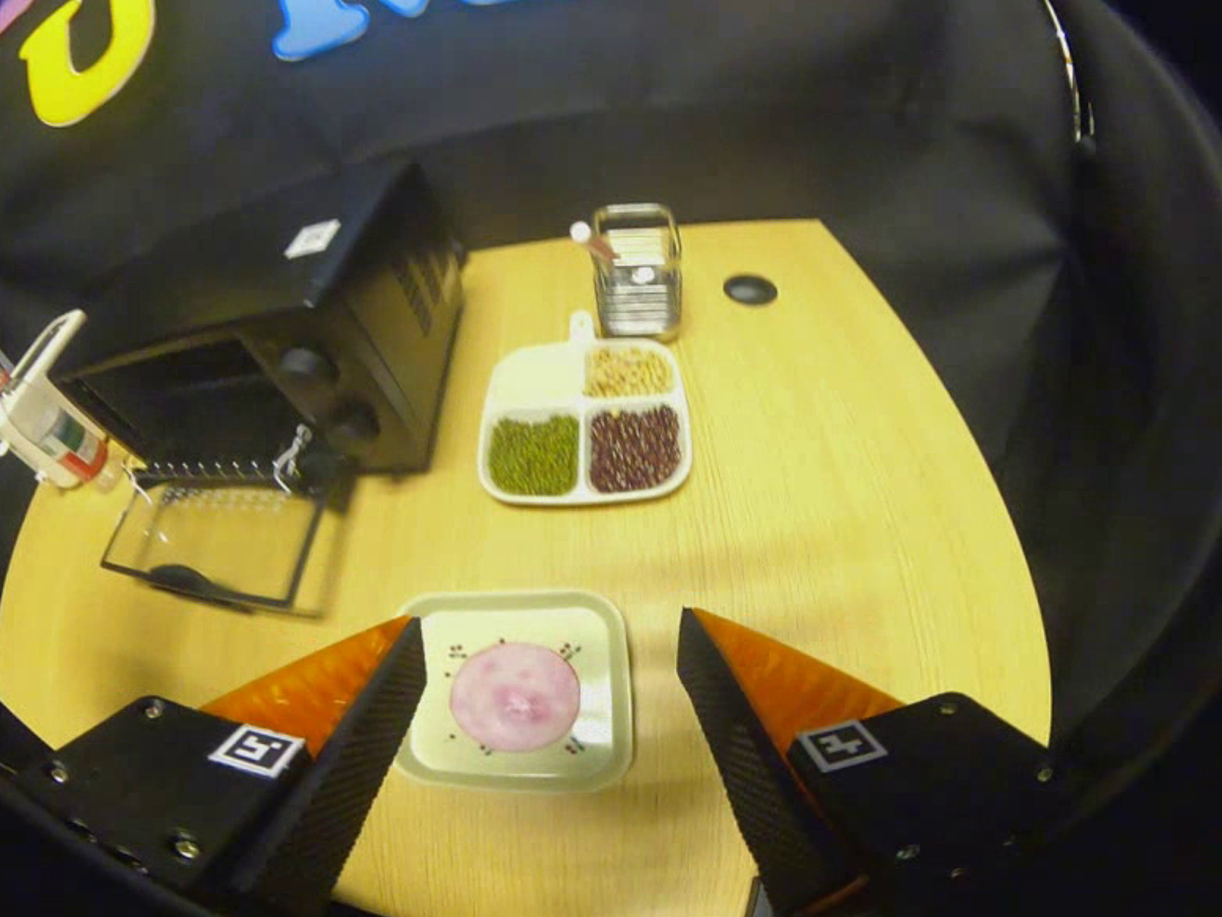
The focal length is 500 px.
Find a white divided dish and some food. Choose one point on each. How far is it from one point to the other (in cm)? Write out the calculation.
White divided dish: pixel (538, 373), depth ~ 41.7 cm
Food: pixel (518, 680), depth ~ 26.0 cm
Offset across the image ~ 21.8 cm
Depth offset = 41.7 - 26.0 = 15.7 cm
Total distance = sqrt(offset across the image**2 + depth offset**2) = sqrt(21.8**2 + 15.7**2) = 26.9 cm
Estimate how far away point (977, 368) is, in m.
0.51
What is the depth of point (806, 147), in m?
0.43
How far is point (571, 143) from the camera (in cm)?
44.8
